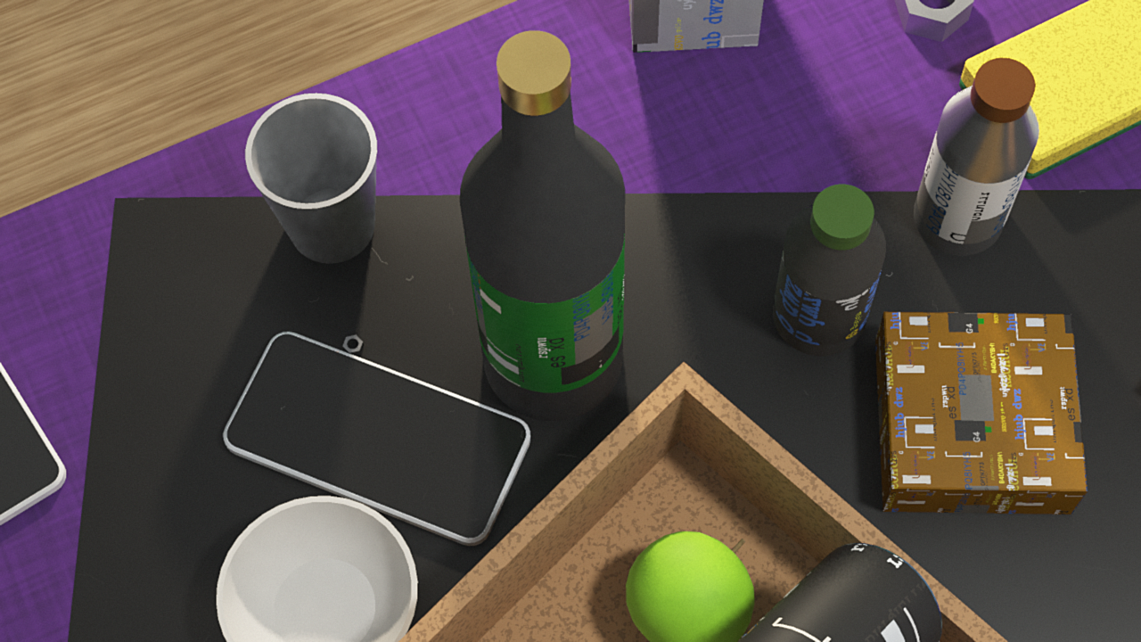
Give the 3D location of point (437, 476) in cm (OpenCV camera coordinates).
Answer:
(-7.0, 8.2, 103.9)

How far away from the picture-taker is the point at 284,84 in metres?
2.014

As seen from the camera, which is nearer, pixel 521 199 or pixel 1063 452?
pixel 521 199

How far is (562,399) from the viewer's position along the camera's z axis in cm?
103.3

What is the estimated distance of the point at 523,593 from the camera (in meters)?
1.013

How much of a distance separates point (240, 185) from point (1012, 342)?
1.431 feet

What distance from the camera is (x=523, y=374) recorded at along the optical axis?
1.008 metres

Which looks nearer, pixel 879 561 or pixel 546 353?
pixel 879 561

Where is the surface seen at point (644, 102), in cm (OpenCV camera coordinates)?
(4.3, -12.5, 114.0)

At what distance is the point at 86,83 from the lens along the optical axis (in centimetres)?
201.8

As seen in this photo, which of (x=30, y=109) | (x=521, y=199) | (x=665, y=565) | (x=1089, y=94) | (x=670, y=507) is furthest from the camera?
(x=30, y=109)

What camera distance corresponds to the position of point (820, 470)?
1.046m

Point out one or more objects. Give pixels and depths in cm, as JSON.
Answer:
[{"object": "bottle", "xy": [829, 272], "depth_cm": 99.0}, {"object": "nut", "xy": [353, 340], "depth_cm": 107.8}]

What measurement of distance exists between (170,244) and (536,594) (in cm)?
29.0

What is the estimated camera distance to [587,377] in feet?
3.342

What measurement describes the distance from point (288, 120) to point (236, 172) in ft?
0.276

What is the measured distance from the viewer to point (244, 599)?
3.299ft

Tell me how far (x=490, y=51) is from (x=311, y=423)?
25.2 centimetres
